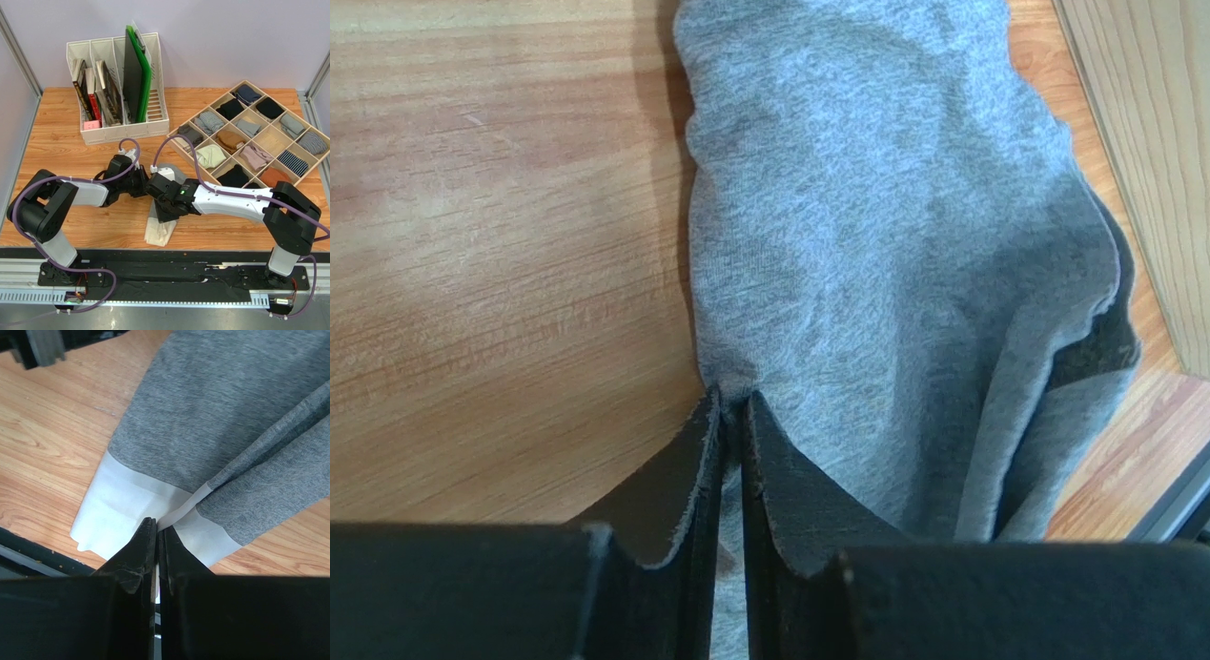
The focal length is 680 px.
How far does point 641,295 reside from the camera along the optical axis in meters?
0.133

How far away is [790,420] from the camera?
0.158 meters

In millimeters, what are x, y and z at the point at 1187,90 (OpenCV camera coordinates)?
(131, -75, 218)

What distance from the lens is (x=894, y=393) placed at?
18.0 cm

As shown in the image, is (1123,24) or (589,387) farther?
(1123,24)

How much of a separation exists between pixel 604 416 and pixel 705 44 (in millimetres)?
73

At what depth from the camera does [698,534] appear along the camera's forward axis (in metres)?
0.081

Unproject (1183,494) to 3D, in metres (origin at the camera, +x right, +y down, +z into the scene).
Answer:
(0.267, 0.106, 0.454)

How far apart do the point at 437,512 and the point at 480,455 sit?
0.012m

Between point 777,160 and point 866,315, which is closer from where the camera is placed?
point 777,160

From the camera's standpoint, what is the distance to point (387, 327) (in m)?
0.102

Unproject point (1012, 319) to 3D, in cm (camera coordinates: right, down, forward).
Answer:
(6.8, -0.3, 19.6)

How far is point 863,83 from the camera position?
15.0 cm

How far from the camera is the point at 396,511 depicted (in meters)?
0.110

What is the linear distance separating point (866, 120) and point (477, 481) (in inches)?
4.32

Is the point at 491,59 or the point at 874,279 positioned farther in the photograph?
the point at 874,279

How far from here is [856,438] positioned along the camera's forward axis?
174 millimetres

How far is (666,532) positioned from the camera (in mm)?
75

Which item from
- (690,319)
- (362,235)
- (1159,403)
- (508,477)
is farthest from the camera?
(1159,403)

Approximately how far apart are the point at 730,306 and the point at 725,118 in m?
0.037

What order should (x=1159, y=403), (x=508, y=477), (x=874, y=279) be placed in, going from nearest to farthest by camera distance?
(x=508, y=477) → (x=874, y=279) → (x=1159, y=403)

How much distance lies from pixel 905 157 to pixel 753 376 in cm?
6.5
